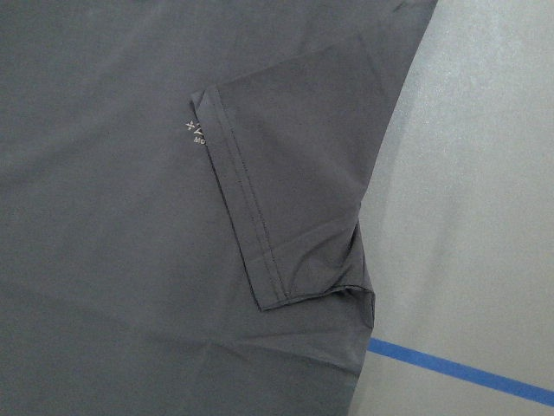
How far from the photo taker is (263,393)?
0.948 feet

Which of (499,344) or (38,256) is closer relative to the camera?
(499,344)

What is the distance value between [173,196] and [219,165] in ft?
0.142

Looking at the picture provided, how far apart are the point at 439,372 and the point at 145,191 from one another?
253 mm

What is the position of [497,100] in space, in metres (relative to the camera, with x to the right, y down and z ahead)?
(0.162, -0.078, 0.295)

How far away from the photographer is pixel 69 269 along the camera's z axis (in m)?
0.312

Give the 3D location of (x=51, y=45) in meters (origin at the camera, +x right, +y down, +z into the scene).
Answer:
(-0.190, -0.135, 0.334)

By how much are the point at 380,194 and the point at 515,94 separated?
0.405 ft

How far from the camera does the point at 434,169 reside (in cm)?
29.4

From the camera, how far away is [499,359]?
0.276 meters

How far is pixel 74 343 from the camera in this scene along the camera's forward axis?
30.6cm

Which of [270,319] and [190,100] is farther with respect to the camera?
[190,100]

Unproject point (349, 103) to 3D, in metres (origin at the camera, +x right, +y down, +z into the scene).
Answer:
(0.054, -0.078, 0.302)

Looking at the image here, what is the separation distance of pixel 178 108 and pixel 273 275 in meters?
0.150

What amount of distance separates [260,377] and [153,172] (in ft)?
0.574

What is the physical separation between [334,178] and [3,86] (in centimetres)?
28.7

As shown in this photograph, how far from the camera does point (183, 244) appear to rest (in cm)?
30.5

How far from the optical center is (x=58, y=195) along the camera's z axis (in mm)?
320

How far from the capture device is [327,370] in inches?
11.21

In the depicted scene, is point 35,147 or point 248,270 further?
point 35,147

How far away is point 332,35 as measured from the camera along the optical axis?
311mm
